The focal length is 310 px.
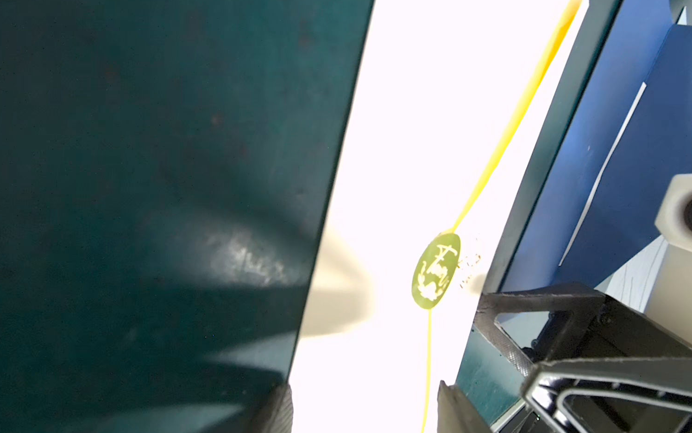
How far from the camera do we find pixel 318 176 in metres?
0.077

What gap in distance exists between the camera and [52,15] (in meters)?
0.043

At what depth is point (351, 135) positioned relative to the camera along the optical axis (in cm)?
7.8

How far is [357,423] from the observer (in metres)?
0.133

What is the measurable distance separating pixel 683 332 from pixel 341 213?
16.7cm

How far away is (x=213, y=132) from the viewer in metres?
0.059

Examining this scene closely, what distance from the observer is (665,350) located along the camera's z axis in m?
0.130

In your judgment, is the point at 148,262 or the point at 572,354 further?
the point at 572,354

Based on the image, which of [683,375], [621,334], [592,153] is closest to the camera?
[683,375]

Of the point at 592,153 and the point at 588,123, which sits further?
the point at 592,153

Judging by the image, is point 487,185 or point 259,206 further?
point 487,185

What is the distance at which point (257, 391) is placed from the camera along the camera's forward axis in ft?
0.291

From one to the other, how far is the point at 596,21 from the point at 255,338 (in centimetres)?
19.3

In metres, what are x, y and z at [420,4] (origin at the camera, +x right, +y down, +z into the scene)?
(0.019, -0.049, 0.077)

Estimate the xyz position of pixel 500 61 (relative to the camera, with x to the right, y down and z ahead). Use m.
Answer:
(0.053, -0.049, 0.104)

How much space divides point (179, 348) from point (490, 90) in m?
0.116

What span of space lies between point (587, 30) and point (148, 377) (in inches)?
7.93

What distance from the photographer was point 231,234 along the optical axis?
2.68 inches

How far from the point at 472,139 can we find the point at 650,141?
201 mm

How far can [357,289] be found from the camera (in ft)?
0.333

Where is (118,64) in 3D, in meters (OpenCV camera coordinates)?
(-0.033, -0.021, 0.049)

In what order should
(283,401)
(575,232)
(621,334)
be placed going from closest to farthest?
(283,401)
(621,334)
(575,232)
